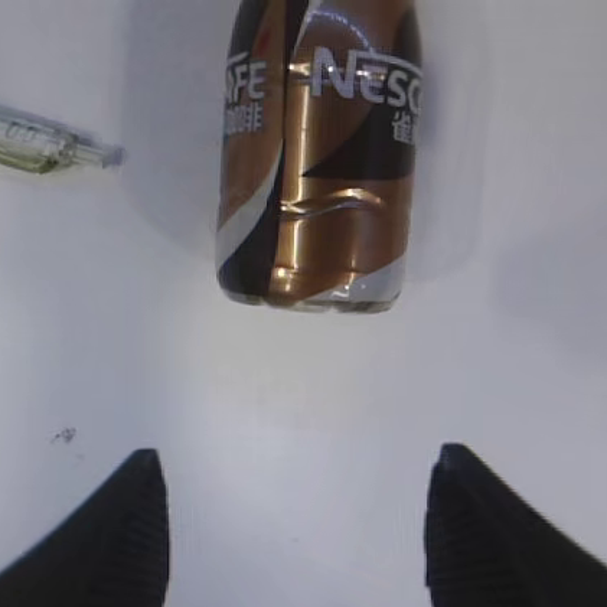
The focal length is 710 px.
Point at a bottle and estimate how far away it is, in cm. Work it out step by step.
Location: (322, 75)
Endpoints: (223, 147), (415, 158)
Size in the image = √((415 - 223)² + (158 - 147)²) = 192 px
Physical size ≈ 5.5 cm
Distance = focal length · physical size / size in the image = 710 · 5.5 / 192 = 20.3 cm
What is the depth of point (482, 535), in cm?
9.0
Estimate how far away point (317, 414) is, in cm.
26.2
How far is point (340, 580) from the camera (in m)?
0.275
